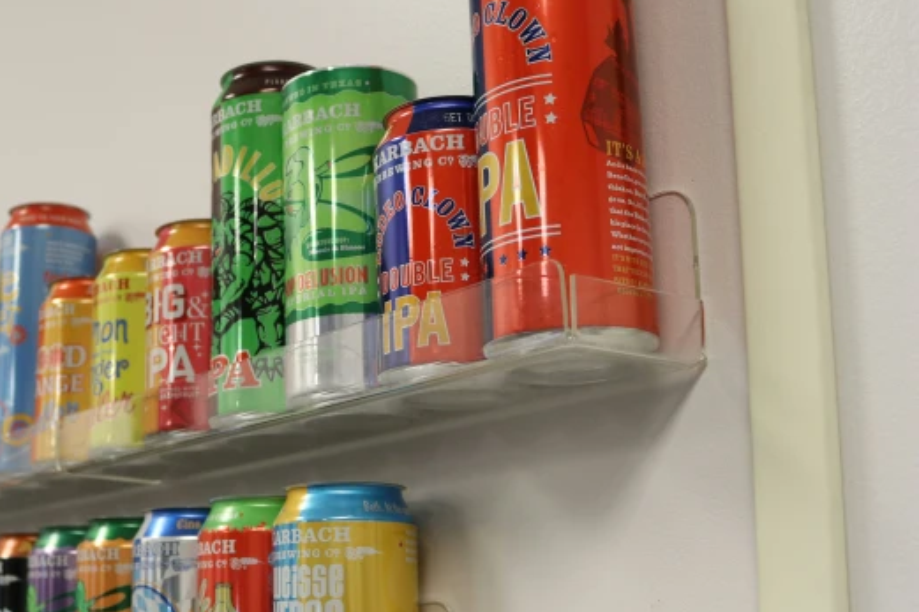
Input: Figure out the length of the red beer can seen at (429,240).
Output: It's about 0.129 m long.
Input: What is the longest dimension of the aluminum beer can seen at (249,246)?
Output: around 0.186 m
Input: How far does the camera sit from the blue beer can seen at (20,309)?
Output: I'd estimate 1.226 m.
